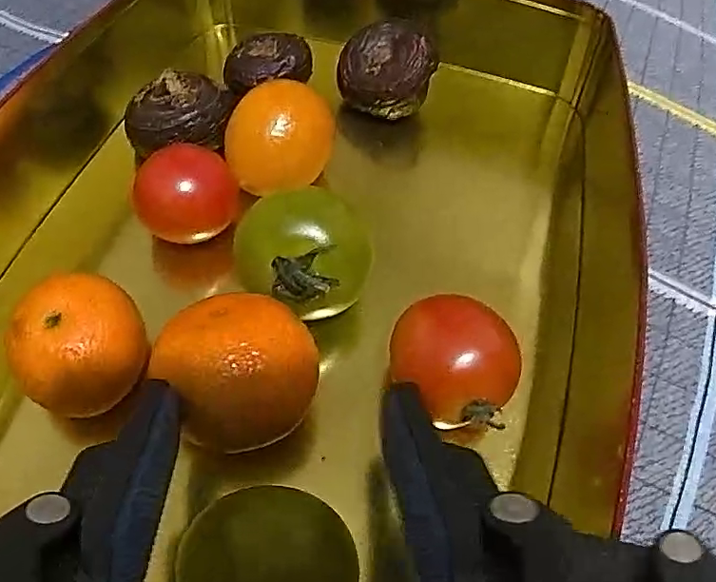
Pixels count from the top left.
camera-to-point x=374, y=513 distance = 14.0 centimetres
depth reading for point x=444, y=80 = 23.6 centimetres
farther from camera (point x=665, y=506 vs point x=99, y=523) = point x=665, y=506
